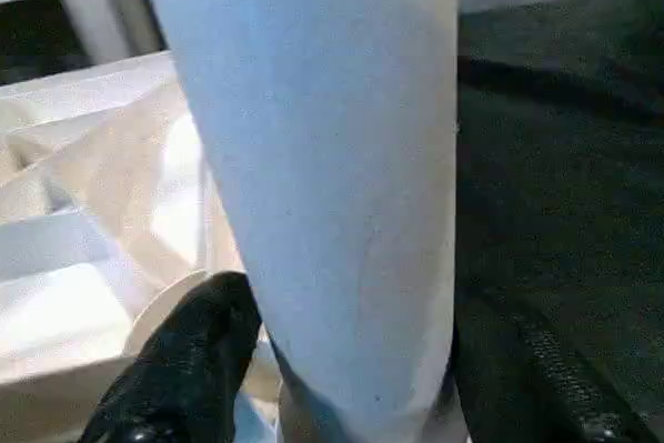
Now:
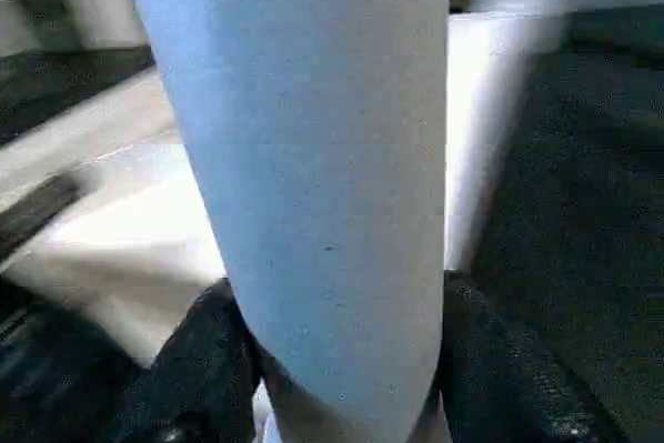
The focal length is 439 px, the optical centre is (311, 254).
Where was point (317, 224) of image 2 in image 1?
moved
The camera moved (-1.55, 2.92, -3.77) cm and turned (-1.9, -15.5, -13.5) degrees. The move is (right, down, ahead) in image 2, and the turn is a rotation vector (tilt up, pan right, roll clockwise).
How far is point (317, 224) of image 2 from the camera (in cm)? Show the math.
Same point in image 1: it moved, so can't triangulate
Estimated depth ≈ 6.2 cm
